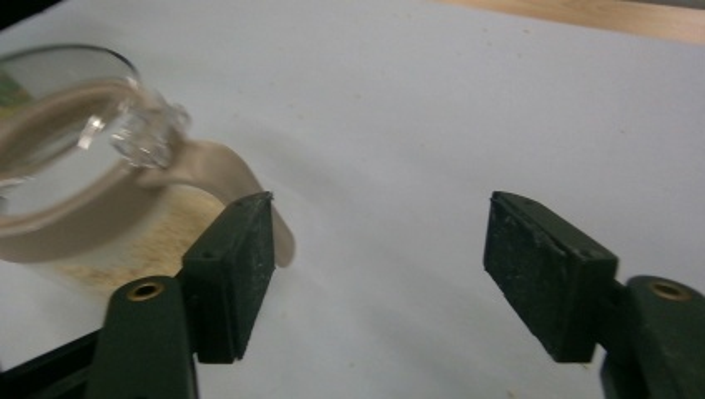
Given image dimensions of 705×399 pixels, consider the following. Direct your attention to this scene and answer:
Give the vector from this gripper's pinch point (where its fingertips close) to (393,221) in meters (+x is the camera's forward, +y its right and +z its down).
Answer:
(0.086, 0.014, 0.006)

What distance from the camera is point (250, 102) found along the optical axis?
0.28 m

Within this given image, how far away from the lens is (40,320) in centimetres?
19.5

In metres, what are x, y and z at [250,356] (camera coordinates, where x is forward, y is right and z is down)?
(0.166, -0.047, 0.073)

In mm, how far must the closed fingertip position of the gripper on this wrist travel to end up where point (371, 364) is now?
79

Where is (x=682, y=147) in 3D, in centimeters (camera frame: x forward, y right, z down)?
(19.8, 18.2, -2.9)

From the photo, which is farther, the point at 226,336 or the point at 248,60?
the point at 248,60

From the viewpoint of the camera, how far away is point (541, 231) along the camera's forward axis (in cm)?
7.7

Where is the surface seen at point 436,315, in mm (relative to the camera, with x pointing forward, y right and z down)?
(165, 39, 53)

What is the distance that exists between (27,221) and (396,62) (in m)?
0.25

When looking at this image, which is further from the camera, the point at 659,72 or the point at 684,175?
the point at 659,72

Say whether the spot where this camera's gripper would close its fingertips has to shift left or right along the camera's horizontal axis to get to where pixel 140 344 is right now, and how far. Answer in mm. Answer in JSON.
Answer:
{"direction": "left", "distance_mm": 40}

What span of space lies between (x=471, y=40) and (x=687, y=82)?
0.14 meters

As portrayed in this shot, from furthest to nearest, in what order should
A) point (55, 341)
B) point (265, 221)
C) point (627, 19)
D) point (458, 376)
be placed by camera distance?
point (627, 19)
point (55, 341)
point (458, 376)
point (265, 221)

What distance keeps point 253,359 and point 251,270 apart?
105 mm

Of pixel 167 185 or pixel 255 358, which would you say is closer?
pixel 167 185

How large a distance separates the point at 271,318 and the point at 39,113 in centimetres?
13.3

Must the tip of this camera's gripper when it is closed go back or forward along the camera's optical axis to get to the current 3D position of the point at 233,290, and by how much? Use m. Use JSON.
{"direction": "back", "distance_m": 0.043}

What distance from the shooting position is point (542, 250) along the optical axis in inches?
2.98

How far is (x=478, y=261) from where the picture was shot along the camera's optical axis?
177mm

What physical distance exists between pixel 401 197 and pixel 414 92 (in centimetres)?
9.5

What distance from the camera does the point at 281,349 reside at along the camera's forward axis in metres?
0.17

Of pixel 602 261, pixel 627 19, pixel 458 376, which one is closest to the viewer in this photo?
pixel 602 261

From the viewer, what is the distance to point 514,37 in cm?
28.3

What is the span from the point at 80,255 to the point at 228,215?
2.78 inches

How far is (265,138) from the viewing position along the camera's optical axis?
256 millimetres

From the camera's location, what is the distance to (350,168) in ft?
0.74
